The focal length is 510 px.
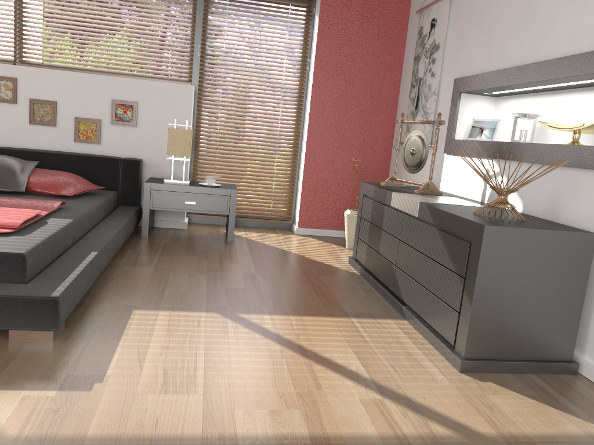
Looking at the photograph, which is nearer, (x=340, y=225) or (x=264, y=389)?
(x=264, y=389)

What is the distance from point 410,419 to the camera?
168 centimetres

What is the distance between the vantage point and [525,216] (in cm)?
246

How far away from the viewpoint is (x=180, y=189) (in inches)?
154

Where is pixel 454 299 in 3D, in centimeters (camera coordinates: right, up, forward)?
(67, -33, 220)

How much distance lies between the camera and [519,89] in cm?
306

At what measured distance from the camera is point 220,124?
15.0 ft

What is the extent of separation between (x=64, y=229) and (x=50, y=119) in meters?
1.89

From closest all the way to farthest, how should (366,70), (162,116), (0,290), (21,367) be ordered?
(21,367)
(0,290)
(162,116)
(366,70)

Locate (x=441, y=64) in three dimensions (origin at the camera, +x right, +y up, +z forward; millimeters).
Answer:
(1055, 1152, 3750)

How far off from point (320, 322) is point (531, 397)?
96cm

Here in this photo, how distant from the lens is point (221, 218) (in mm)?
4758

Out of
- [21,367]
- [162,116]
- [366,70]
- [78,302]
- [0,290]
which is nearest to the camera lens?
[21,367]

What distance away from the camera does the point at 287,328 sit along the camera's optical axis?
2.37 meters

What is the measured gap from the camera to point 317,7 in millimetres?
4467

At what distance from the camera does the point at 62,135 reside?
412 cm

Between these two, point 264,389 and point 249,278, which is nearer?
point 264,389

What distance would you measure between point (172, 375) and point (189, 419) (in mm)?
287

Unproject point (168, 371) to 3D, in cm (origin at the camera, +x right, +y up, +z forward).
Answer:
(-46, -53, 184)

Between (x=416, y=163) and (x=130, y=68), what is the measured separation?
2.62 m

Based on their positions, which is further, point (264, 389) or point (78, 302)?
point (78, 302)

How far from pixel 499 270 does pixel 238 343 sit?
1.10 metres

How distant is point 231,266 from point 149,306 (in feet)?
3.08
